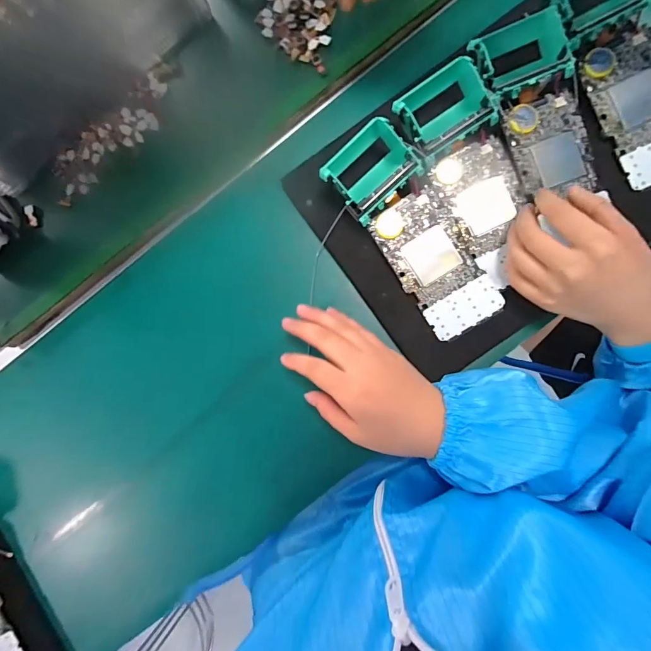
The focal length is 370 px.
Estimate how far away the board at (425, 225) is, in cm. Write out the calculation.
Opposite edges: (368, 121), (503, 307)
Physical size ≈ 20.0 cm
Size in the image = sqrt((503 - 368)^2 + (307 - 121)^2) = 230 px
Distance from the camera = focal length * physical size / size in the image = 370 * 20.0 / 230 = 32.2 cm
